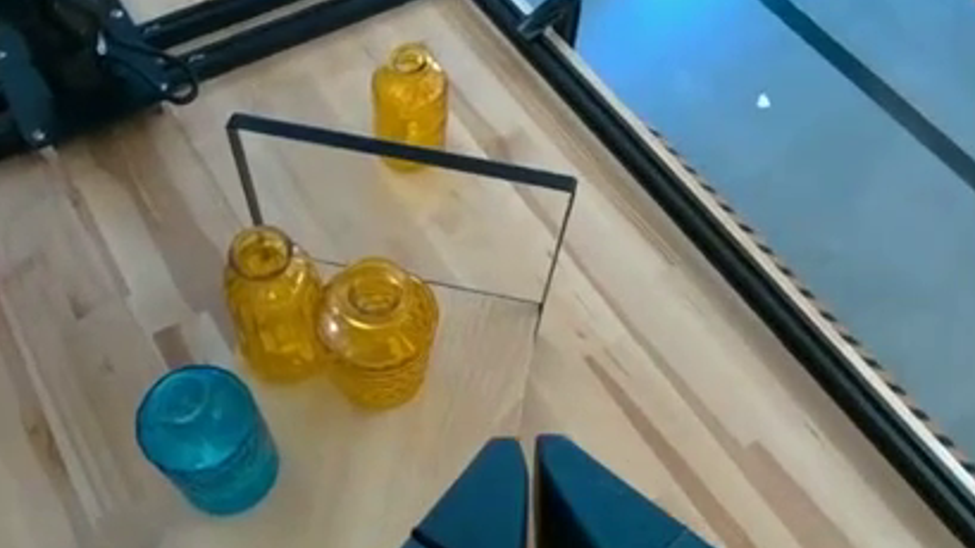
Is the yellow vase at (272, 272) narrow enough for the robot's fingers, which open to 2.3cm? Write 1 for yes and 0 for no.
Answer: 0
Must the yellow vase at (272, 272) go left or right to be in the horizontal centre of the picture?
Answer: right
